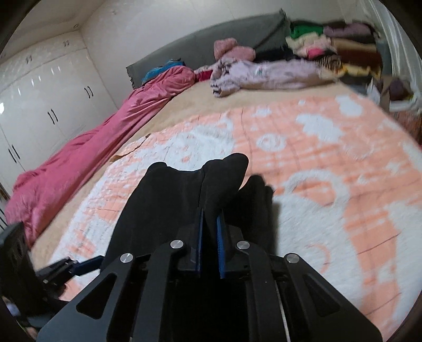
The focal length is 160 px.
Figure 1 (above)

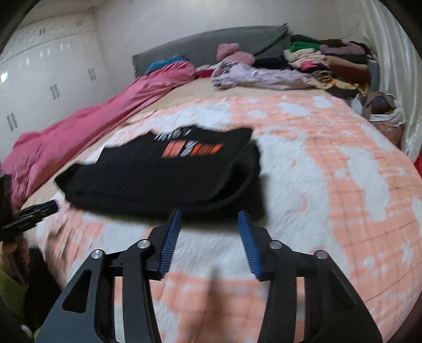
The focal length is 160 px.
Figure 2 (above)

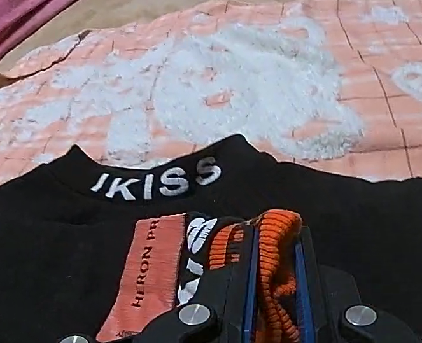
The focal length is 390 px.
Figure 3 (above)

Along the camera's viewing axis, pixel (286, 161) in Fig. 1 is 10 inches out.
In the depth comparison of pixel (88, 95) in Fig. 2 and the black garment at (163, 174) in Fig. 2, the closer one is the black garment at (163, 174) in Fig. 2.
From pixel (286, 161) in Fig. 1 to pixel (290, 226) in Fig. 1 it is 5 inches.
